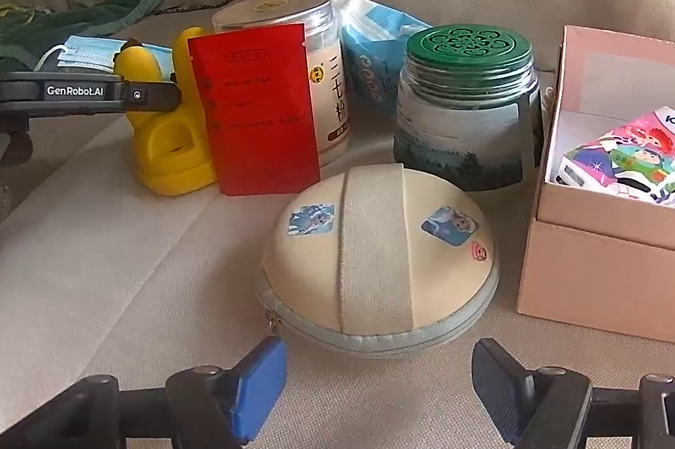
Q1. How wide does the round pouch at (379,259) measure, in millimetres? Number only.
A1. 93

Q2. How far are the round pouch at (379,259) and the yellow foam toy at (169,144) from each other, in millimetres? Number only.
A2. 180

